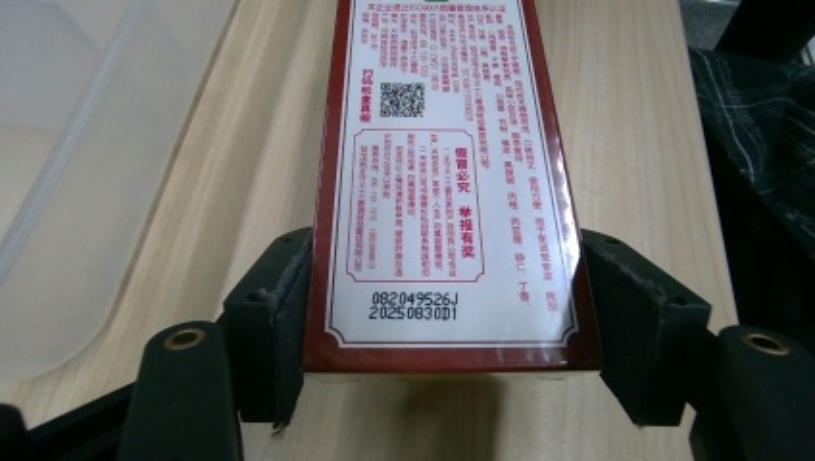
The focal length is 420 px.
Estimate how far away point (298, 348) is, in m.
0.072
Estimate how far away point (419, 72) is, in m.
0.097
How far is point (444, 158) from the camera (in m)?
0.087
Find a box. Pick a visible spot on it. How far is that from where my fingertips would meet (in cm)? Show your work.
Where the fingertips would meet: at (443, 258), depth ≈ 11.4 cm
Box: at (450, 294), depth ≈ 7.5 cm
Forward = object depth - fingertip depth = 7.5 - 11.4 = -3.9 cm
Right of the fingertips ≈ -0.2 cm
Down from the fingertips ≈ 0.4 cm
Straight-line distance = √(forward² + right² + down²) = √((-3.9)² + (-0.2)² + 0.4²) = 3.9 cm
